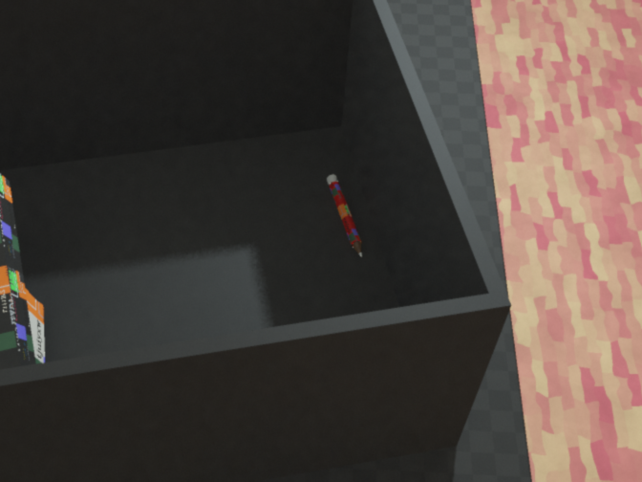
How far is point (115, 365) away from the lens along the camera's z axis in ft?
1.82

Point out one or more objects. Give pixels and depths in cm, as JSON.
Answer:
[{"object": "pen", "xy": [345, 213], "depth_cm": 90.6}]

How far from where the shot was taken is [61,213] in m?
0.90

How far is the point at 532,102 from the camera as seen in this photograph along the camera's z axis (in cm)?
209.6

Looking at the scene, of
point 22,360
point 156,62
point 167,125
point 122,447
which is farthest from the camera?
point 167,125

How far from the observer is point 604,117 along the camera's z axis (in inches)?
81.77

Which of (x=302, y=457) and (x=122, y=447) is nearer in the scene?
(x=122, y=447)

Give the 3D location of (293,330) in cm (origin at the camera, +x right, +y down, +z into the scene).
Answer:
(-1.8, 5.8, 57.8)

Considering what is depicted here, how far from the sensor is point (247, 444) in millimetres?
683

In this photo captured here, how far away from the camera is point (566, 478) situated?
5.045 ft

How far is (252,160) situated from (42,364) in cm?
44.9

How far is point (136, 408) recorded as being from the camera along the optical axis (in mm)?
603

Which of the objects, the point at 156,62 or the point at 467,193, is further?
the point at 467,193

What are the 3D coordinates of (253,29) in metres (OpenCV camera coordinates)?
(-0.065, -0.205, 0.861)

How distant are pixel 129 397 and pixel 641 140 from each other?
5.609 feet

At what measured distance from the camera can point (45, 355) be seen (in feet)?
2.63

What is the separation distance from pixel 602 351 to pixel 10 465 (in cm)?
130.3

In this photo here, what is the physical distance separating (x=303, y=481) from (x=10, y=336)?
267 millimetres
